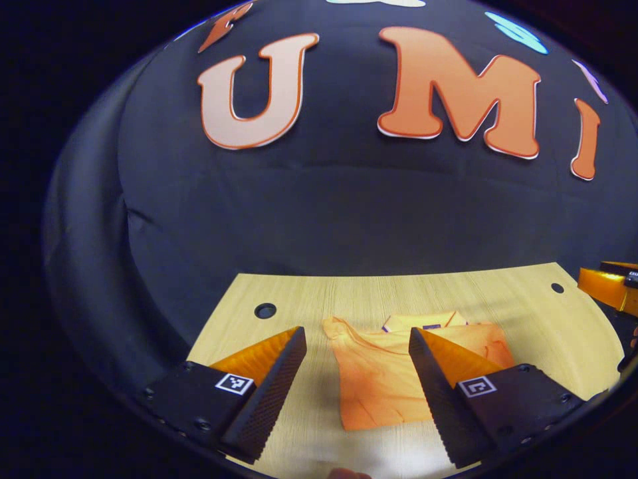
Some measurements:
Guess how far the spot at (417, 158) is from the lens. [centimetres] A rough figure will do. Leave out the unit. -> 35
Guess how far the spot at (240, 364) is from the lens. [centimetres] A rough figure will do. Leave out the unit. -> 9
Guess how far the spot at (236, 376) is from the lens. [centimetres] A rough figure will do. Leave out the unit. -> 8
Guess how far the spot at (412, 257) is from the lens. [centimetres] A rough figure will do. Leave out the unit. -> 49
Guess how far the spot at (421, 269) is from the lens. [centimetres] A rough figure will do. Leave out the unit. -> 50
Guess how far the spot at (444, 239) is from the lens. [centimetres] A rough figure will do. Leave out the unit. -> 44
